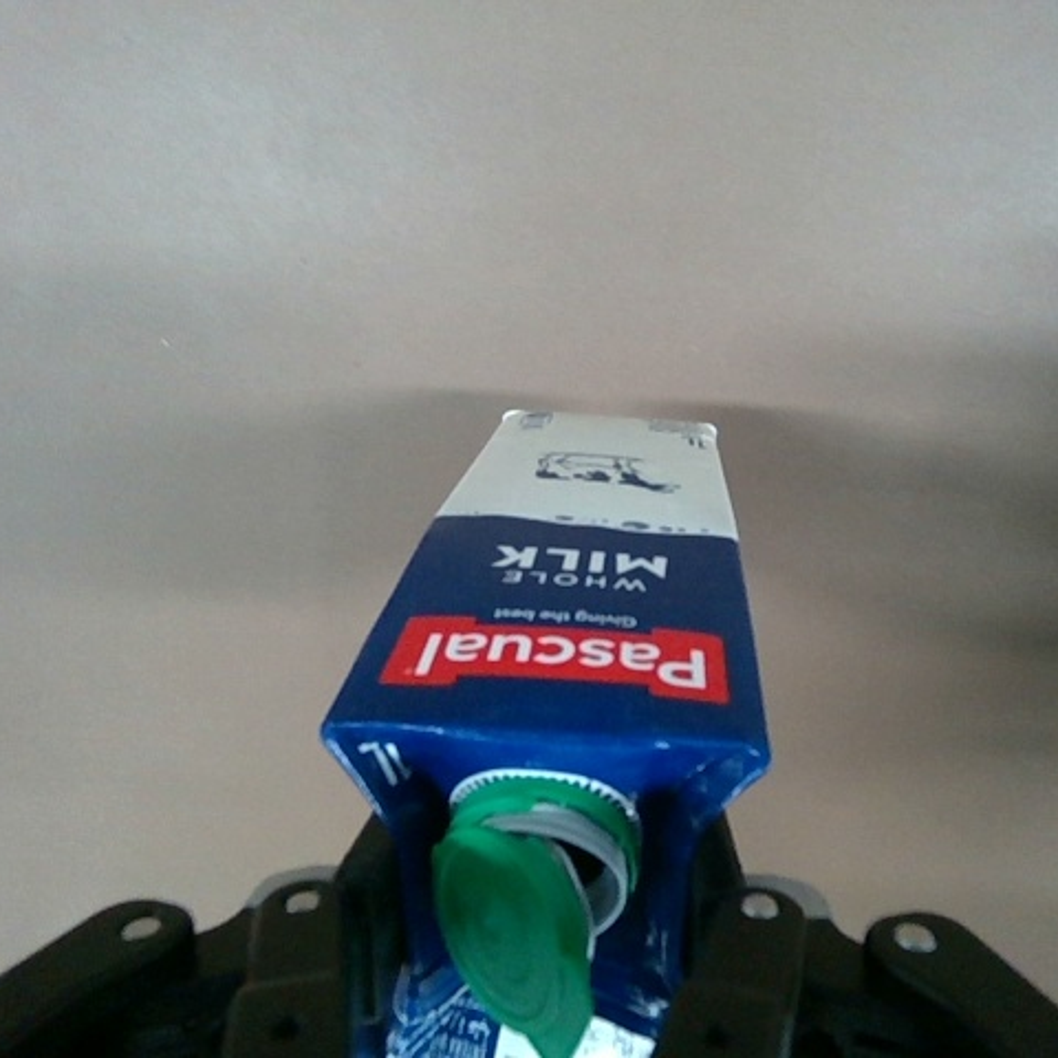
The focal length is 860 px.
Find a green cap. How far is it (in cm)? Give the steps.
Location: (508, 893)
Edge pixels: (489, 1012), (560, 780)
Size in pixels = sqrt((560 - 489)^2 + (1012 - 780)^2) = 243 px
Actual size ≈ 3.5 cm
Distance = focal length * actual size / size in pixels = 860 * 3.5 / 243 = 12.4 cm
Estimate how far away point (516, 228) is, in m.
0.390
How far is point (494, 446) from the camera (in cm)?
24.3
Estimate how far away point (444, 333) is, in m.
0.407
